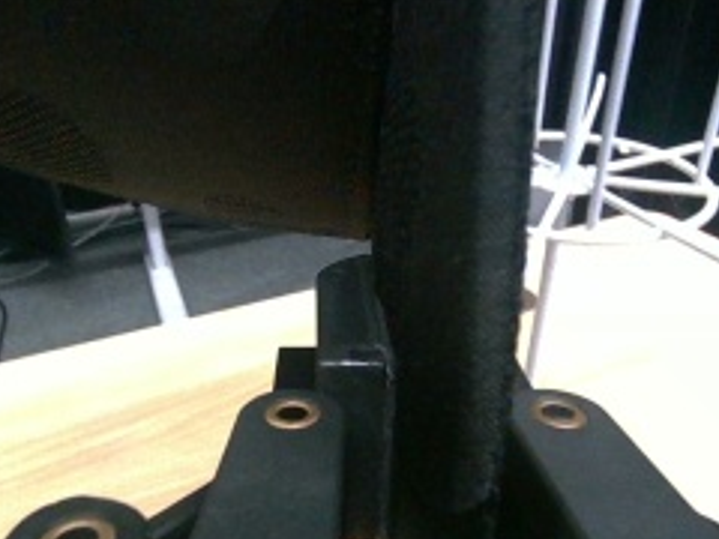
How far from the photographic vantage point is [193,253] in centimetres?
186.8

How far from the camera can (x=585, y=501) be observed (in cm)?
6.2

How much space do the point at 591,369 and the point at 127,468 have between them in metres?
0.325

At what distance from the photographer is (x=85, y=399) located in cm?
44.3

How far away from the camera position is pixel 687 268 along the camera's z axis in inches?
23.83

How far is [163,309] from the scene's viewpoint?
1.557 metres

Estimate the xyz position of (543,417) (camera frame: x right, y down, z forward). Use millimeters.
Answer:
(21, 17, 77)

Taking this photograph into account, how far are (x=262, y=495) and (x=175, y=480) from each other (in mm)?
350

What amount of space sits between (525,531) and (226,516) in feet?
0.110

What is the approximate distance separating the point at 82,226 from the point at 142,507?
1.712 meters

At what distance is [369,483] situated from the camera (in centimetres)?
8.1

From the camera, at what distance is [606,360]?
48.4 centimetres

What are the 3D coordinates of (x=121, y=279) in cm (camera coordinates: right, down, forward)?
(-64.5, 2.9, 172.7)

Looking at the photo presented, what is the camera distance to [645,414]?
1.420ft

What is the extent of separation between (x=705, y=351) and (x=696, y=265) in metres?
0.141

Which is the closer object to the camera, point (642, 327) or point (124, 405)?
point (124, 405)

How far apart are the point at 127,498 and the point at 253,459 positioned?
1.130ft

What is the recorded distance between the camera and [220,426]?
421mm

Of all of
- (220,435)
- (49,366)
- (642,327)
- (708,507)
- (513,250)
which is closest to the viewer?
(513,250)

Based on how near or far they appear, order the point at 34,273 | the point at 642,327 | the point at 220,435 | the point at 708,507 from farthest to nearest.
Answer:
the point at 34,273, the point at 642,327, the point at 220,435, the point at 708,507

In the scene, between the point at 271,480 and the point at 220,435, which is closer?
the point at 271,480

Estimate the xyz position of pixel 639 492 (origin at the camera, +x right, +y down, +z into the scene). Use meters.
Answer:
(0.027, 0.022, 0.063)

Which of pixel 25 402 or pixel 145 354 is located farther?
pixel 145 354
